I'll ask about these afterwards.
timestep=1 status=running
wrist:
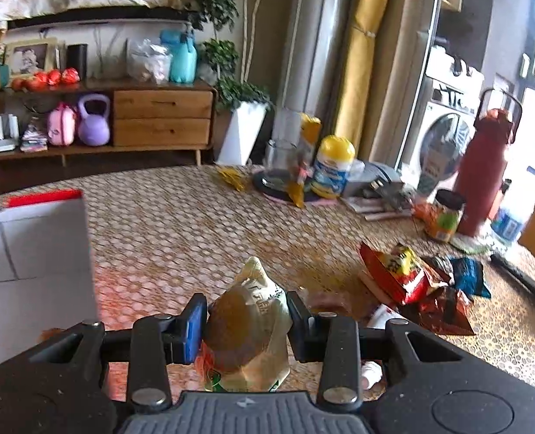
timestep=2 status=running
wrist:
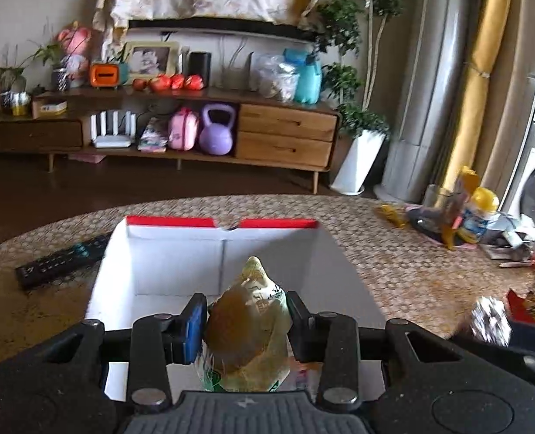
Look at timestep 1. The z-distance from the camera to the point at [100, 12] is 4 feet.
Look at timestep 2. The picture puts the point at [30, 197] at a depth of 4 feet.
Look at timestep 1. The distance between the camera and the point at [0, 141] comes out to 4 feet.
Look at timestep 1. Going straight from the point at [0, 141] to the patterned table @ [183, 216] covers 5 feet.
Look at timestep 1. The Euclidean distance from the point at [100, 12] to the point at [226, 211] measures 5 feet.
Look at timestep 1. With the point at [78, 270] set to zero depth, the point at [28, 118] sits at 3 feet.
